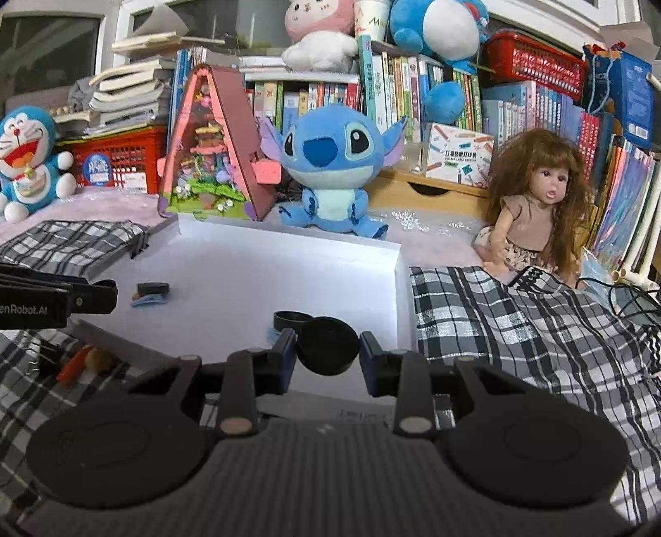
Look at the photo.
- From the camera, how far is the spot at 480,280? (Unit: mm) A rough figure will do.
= 348
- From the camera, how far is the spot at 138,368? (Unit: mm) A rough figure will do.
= 191
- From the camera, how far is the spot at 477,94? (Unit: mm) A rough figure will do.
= 460
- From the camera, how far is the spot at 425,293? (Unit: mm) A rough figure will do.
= 312
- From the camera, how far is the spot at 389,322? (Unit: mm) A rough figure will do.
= 275
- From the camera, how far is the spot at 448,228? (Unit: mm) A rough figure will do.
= 485
